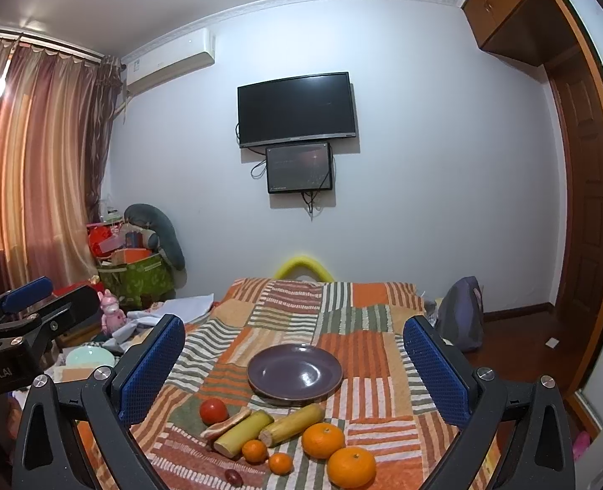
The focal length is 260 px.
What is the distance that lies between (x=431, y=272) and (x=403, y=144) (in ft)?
2.750

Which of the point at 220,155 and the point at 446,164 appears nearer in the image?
the point at 446,164

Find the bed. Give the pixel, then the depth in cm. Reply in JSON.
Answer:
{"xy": [368, 346], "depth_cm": 58.6}

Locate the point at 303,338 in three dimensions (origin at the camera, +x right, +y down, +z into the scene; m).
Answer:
(0.007, 0.248, 0.660)

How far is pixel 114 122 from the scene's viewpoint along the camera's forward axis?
5.702 ft

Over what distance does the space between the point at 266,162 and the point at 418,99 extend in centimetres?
107.6

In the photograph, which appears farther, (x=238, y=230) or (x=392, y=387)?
(x=238, y=230)

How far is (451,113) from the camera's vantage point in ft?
4.359

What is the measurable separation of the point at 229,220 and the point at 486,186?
1.765m

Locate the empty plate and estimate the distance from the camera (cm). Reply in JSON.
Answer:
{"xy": [295, 372], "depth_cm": 50.1}

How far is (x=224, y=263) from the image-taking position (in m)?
1.771

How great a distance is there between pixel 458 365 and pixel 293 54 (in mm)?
1902

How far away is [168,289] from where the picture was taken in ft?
5.760

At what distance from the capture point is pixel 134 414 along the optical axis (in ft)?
0.198

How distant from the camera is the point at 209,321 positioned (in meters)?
0.670

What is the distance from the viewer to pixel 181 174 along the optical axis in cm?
171.0

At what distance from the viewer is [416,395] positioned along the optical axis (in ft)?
1.298

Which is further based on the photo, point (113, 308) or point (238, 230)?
point (238, 230)

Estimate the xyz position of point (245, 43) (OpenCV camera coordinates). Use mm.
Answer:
(-398, -1477, 1449)
